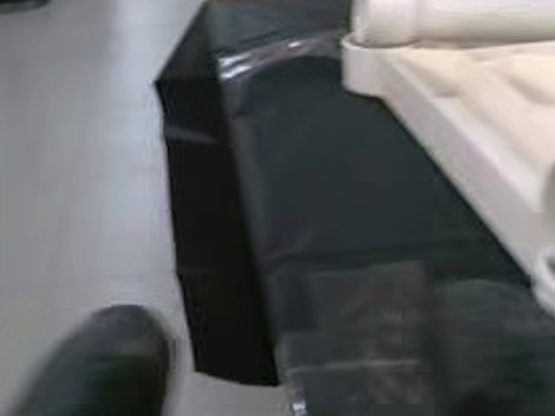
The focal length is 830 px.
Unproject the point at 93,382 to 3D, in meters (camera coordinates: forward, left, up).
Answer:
(0.080, 0.018, -0.017)

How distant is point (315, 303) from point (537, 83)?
0.240 m

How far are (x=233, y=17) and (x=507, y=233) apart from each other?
1.531 ft

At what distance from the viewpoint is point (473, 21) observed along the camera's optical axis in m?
0.536

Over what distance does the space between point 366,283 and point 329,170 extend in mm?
117

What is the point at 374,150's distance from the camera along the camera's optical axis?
0.476 meters

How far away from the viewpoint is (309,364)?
30.7 cm

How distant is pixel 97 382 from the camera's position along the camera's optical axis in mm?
80

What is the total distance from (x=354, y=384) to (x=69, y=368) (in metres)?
0.221

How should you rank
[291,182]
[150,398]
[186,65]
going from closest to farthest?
[150,398] < [291,182] < [186,65]

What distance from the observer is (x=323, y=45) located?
25.33 inches

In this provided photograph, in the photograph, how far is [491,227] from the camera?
38.6 cm

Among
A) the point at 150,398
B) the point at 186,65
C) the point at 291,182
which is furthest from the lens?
the point at 186,65

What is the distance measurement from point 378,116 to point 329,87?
0.207 feet

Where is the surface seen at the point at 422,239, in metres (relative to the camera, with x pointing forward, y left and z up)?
(0.384, -0.068, -0.015)

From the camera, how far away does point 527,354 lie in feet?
0.253

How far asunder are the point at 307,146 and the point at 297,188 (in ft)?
0.180

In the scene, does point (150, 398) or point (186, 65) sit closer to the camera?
point (150, 398)

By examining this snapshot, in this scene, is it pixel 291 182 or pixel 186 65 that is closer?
pixel 291 182

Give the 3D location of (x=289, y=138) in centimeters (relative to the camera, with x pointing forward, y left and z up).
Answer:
(50.1, -0.8, 4.1)

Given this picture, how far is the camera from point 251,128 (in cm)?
52.3

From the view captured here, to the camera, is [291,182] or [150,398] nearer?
[150,398]

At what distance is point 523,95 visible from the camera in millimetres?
496
